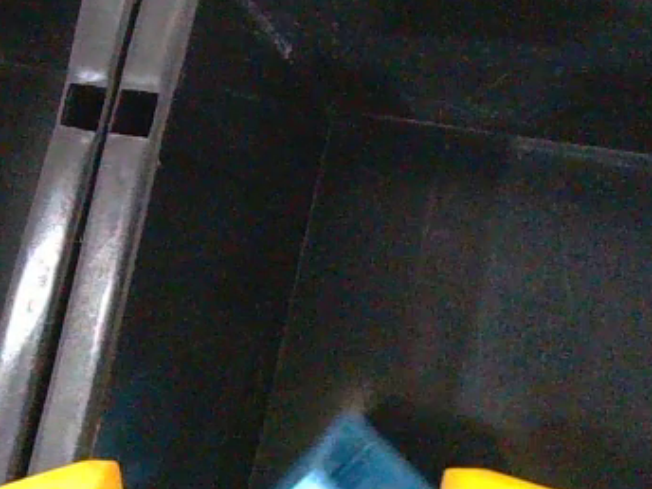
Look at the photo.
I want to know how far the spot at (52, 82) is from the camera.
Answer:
Roughly 20.1 cm.
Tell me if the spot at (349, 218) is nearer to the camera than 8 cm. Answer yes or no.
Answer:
No.
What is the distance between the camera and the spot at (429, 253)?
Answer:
Roughly 17.1 cm.
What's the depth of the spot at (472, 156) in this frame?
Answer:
Roughly 17.1 cm.
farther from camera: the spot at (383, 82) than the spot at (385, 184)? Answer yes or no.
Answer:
No.
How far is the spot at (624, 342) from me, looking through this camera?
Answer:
Roughly 15.9 cm.
